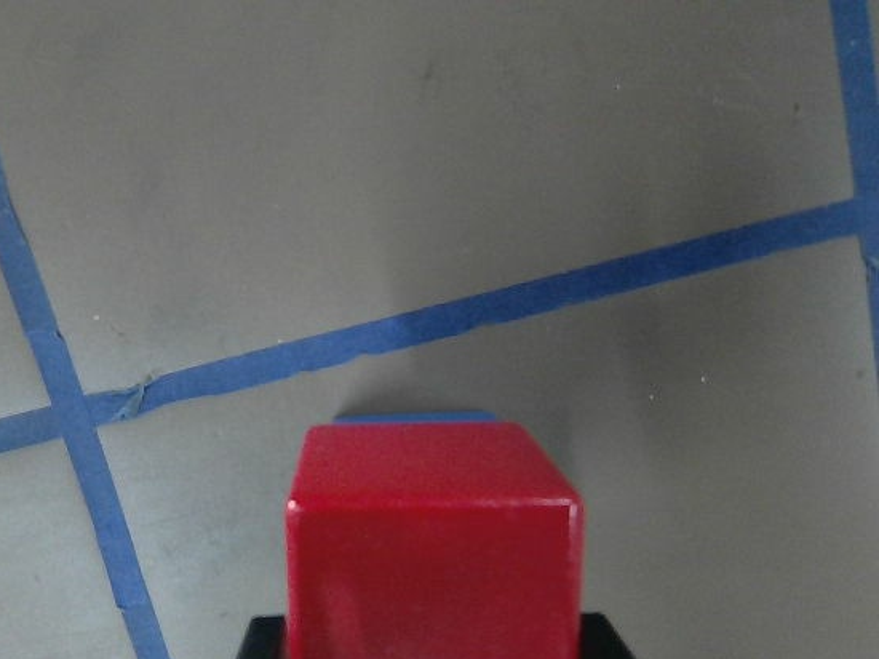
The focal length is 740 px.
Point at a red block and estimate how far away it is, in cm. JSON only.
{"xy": [433, 535], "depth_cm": 12.8}
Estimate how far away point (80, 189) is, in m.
0.205
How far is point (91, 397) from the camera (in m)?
0.217
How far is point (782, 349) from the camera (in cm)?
21.7
